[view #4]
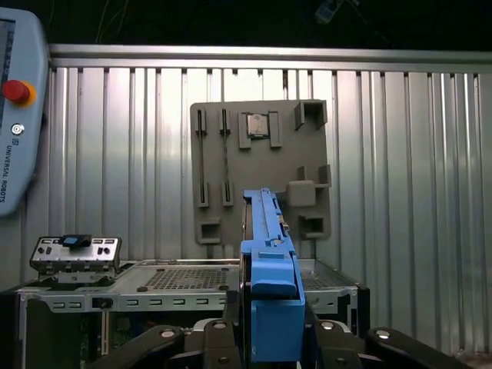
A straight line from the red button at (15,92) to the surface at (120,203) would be 0.203 m long.
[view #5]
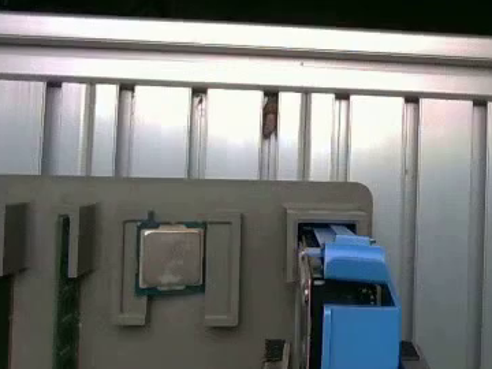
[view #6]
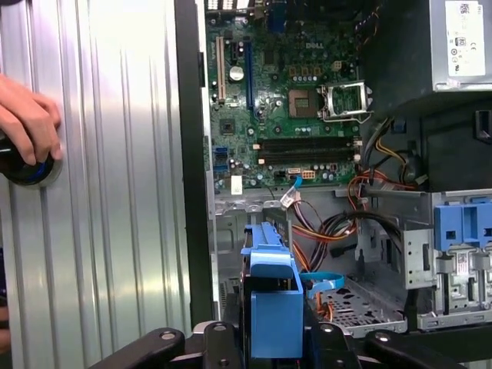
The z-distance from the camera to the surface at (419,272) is 0.311 m.
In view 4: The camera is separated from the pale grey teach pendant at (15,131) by 0.419 m.
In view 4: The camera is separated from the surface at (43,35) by 0.440 m.
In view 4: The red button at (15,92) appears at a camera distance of 0.405 m.
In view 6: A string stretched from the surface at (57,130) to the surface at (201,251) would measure 0.298 m.
